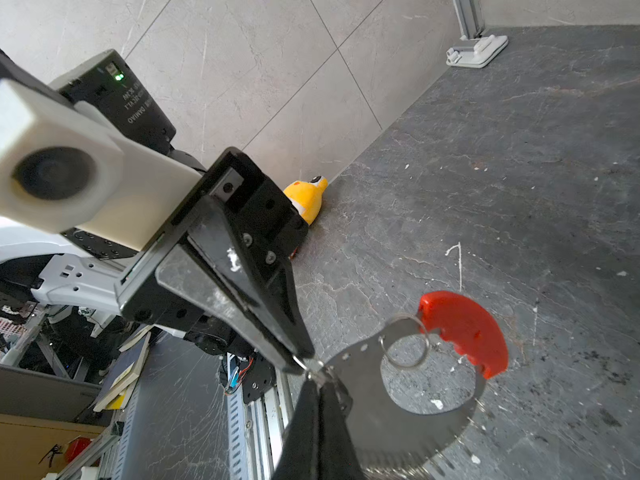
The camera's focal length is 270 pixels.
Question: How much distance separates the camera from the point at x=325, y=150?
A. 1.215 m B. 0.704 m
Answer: B

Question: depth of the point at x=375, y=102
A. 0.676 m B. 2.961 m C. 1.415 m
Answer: A

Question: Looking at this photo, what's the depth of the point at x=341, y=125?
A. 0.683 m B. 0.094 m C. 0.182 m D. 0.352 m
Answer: A

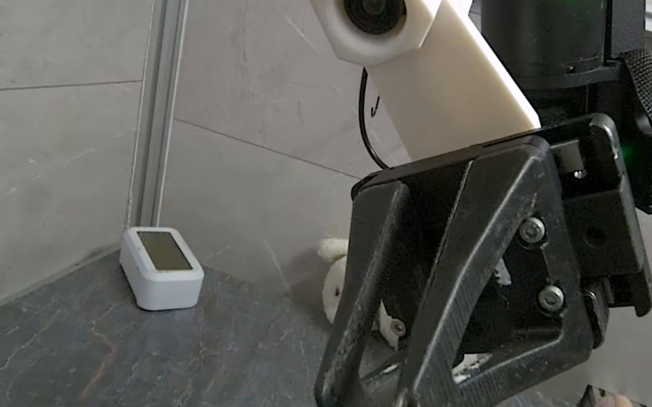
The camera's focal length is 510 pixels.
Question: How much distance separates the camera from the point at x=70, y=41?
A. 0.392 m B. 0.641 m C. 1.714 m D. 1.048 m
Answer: B

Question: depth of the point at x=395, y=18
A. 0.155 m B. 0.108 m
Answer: A

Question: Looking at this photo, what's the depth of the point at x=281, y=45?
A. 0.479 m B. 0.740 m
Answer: B

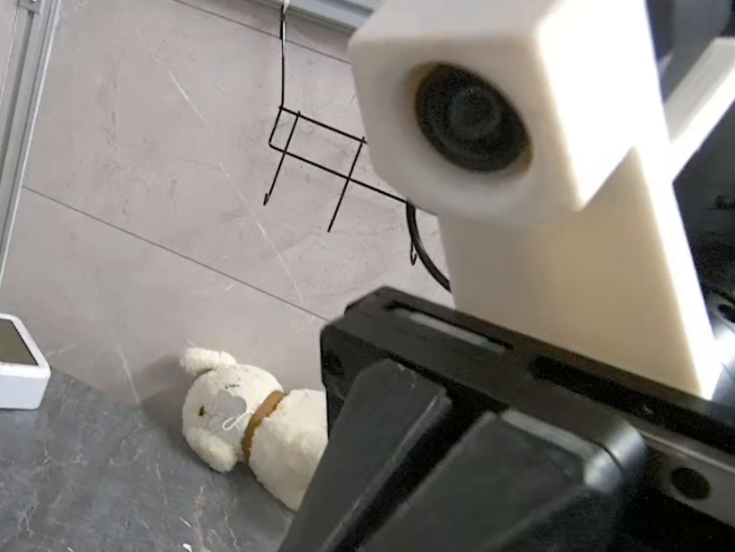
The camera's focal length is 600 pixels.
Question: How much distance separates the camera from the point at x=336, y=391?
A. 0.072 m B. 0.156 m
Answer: B

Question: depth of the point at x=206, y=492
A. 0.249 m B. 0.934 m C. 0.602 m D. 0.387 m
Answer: C

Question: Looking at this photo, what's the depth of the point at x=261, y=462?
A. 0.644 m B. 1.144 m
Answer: A

